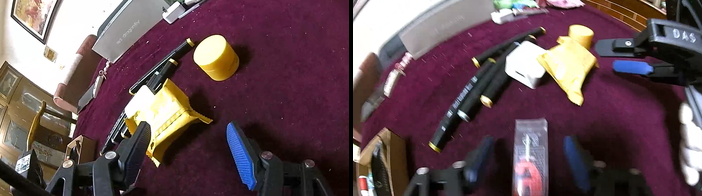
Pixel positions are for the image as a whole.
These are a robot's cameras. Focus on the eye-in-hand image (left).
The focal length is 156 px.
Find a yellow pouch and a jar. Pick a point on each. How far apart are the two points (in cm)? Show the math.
Yellow pouch: pixel (165, 112), depth ≈ 14.3 cm
Jar: pixel (217, 57), depth ≈ 13.8 cm
Gap in the image plane ≈ 6.9 cm
Depth gap = 14.3 - 13.8 = 0.5 cm
Distance = √(gap in the image plane² + depth gap²) = √(6.9² + 0.5²) = 6.9 cm
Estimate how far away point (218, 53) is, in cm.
13.9
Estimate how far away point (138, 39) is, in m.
0.41
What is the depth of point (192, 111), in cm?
14.0
